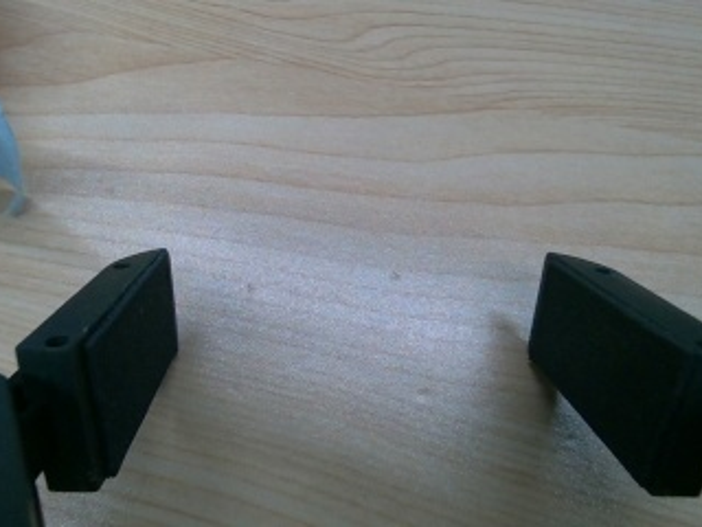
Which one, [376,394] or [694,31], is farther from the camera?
[694,31]

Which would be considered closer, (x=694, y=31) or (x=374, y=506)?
(x=374, y=506)

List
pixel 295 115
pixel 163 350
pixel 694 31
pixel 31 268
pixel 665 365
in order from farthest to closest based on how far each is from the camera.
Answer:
pixel 694 31 > pixel 295 115 > pixel 31 268 > pixel 163 350 > pixel 665 365

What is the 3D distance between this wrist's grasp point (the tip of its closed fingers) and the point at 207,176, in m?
0.048

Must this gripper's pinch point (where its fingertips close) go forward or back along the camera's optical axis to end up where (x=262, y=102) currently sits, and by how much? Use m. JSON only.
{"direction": "forward", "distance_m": 0.020}

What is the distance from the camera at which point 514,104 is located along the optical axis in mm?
138

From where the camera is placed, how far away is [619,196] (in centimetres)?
12.5

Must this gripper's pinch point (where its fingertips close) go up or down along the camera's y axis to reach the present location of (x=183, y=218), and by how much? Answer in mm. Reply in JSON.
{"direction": "up", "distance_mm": 17}

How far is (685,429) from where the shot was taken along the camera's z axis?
0.065 m

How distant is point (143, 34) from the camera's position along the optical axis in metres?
0.144

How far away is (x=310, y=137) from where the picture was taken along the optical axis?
12.8cm

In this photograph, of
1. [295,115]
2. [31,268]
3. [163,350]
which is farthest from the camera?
[295,115]

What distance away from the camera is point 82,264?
0.351 feet

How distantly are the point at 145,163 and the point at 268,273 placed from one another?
47mm

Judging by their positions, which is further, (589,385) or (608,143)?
(608,143)

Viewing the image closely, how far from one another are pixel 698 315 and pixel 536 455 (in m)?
0.051

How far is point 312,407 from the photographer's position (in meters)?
0.095

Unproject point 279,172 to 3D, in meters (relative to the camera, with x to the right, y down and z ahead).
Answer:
(-0.019, -0.024, 0.122)

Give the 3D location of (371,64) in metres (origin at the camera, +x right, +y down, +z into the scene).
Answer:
(0.006, -0.059, 0.142)

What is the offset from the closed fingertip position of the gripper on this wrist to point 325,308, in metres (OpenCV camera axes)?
(-0.006, 0.004, -0.007)

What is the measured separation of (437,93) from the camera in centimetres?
13.8

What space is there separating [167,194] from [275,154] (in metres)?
0.029

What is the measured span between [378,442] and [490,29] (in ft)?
0.424

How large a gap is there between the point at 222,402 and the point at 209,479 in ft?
0.047

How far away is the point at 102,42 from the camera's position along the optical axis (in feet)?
0.464

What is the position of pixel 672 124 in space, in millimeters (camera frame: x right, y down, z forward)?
(88, -39, 138)

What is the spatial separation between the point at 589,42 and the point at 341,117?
84 mm
